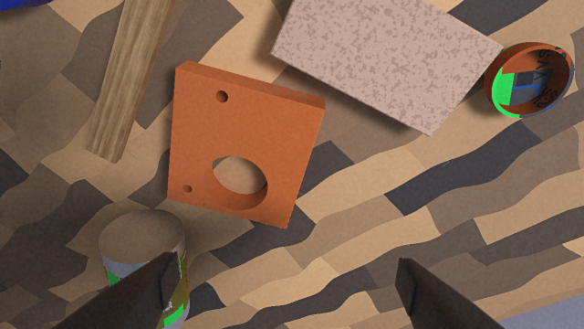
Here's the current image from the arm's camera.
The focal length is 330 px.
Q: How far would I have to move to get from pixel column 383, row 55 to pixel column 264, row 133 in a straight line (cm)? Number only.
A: 8.1
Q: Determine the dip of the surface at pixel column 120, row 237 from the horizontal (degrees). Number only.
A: 90
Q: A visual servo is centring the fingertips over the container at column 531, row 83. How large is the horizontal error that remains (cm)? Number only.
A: 13.1
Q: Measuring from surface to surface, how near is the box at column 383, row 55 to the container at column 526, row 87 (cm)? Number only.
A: 0.9
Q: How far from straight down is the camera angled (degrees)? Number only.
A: 31
